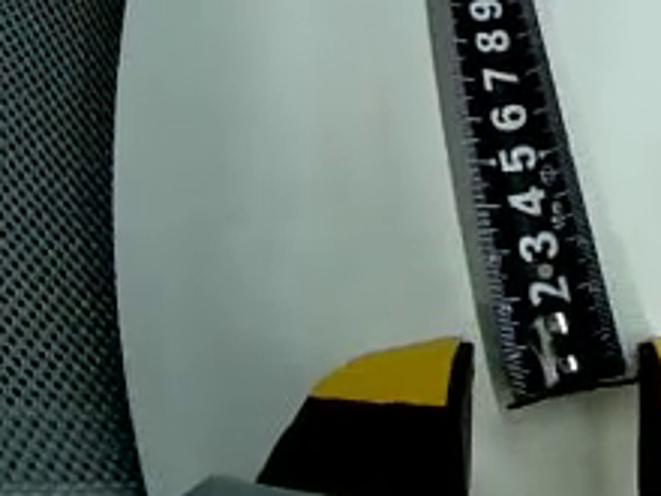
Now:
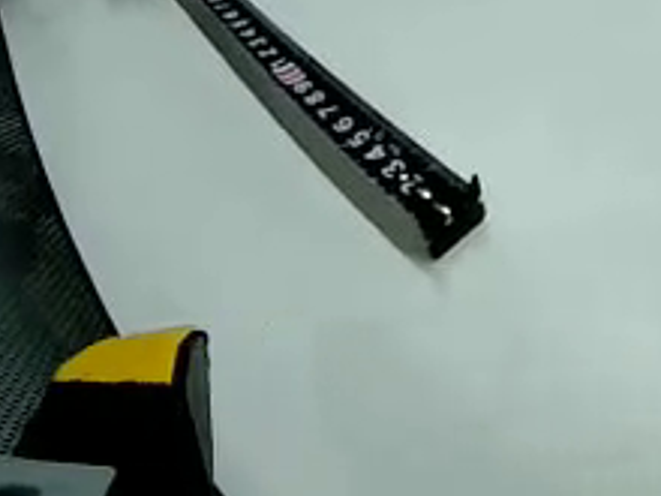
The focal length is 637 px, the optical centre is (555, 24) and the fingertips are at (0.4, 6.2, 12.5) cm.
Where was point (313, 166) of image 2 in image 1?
[434, 95]
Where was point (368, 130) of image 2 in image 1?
[526, 111]
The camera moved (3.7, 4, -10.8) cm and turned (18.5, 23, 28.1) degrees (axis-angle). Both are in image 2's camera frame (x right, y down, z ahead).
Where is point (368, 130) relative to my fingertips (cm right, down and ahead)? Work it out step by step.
In image 1: (526, 111)
Lens distortion: small
Without the rotation = (526, 111) rotated by (-18.5, -23, -28.1) degrees = (355, 427)
Parallax in y = 427 - 130 = 297 px
Pixels from centre = 427 - 24 = 403 px
Depth = (focal length × move down - pixels from centre × move ahead) / parallax = (637 × 4 - 403 × (-10.8)) / 297 = (2548 - (-4352.4)) / 297 = 6900.4 / 297 = 23.2 cm
Right of the camera ≈ -7.1 cm
Down from the camera ≈ 4.0 cm
Offset = (right, down, depth) - fingertips = (-7.1, 4.0, 23.2) - (0.4, 6.2, 12.5) = (-7.5, -2.2, 10.7) cm
Between the fingers? no
